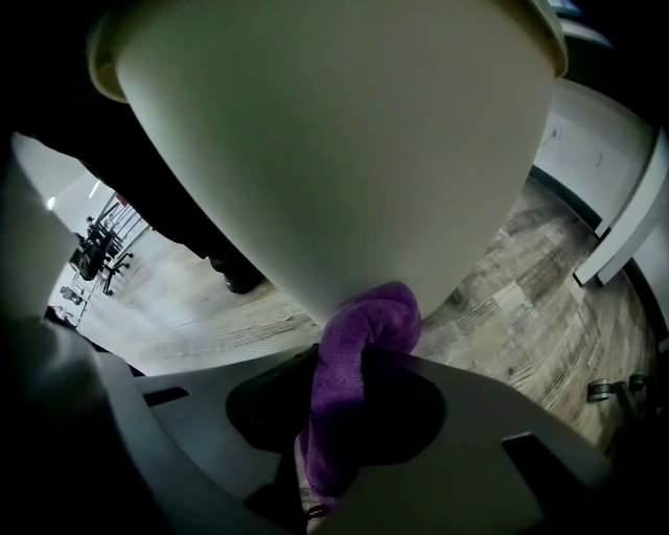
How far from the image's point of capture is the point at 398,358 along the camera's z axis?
0.074 m

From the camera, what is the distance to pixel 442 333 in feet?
0.837

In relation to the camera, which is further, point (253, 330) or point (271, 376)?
point (253, 330)

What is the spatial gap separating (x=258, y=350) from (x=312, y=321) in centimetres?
14.0

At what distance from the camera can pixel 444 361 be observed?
0.226 meters

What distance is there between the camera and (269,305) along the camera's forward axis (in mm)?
376

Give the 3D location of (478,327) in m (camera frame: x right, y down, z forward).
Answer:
(0.278, 0.116, 0.241)

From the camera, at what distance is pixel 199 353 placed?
1.057 feet

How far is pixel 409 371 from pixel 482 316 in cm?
33.3

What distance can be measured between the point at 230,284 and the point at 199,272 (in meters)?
0.301

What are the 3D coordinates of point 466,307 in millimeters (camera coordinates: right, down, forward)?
(268, 80, 270)

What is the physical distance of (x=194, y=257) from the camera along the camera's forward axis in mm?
622

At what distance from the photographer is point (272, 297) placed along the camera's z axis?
39.0 centimetres

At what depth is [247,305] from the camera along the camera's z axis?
15.35 inches

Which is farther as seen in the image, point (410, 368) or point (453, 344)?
point (453, 344)

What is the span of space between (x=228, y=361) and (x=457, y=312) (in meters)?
0.520

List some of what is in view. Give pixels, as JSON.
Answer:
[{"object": "purple cloth", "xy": [362, 346]}]

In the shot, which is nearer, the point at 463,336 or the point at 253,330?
the point at 463,336
